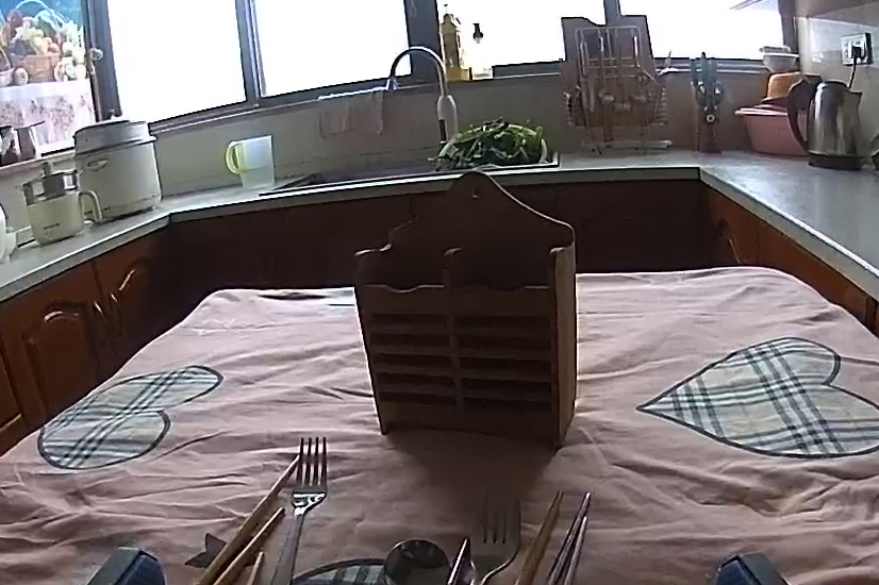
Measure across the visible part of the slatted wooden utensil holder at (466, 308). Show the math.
Real size ≈ 18.9 cm
Opposite edges: (463, 175), (466, 430)
Size in pixels = √((466 - 463)² + (430 - 175)²) = 255 px
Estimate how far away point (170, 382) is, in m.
0.639
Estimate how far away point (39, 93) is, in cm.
195.9
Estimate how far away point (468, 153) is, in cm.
176.3
